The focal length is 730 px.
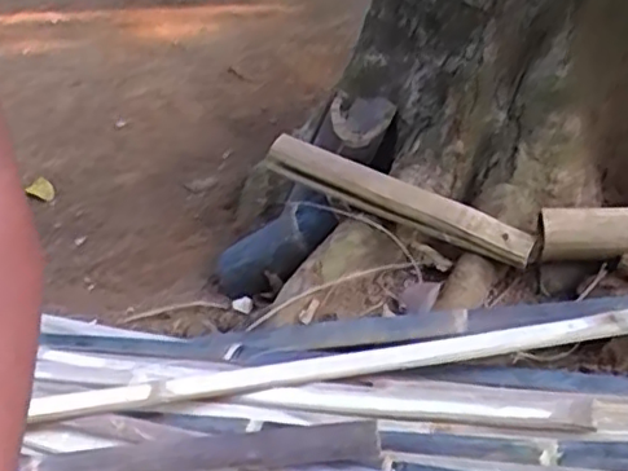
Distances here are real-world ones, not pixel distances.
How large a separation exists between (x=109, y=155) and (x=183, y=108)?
1.169ft

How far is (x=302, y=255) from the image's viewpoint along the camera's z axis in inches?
43.50

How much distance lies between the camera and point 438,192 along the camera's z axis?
107.5 cm

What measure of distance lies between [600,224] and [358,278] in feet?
1.11

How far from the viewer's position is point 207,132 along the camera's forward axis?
1.86m

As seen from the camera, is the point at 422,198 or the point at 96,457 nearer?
the point at 96,457

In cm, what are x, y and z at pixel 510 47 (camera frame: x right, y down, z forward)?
(27.1, -26.0, 99.0)

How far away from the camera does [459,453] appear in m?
0.68

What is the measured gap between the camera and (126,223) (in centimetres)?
151.9

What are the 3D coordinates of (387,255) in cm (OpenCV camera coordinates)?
(10.9, 3.0, 107.1)

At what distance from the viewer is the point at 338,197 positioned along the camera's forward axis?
1.07 metres

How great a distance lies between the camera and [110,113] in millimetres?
2035

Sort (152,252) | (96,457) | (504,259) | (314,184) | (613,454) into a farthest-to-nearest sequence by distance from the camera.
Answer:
(152,252) > (314,184) > (504,259) > (96,457) > (613,454)

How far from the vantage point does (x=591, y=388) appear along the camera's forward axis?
2.496ft

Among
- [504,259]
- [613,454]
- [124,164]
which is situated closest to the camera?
[613,454]

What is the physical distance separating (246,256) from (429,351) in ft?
1.36

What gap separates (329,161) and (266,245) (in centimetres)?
18.5

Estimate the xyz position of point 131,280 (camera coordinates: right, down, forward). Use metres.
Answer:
(-0.318, 0.078, 1.277)

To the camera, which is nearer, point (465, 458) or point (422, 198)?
point (465, 458)

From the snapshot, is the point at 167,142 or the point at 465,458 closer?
the point at 465,458

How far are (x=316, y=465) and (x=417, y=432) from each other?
0.346 feet

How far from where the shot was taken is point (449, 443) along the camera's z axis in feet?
2.29

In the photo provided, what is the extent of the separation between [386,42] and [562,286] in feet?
1.49
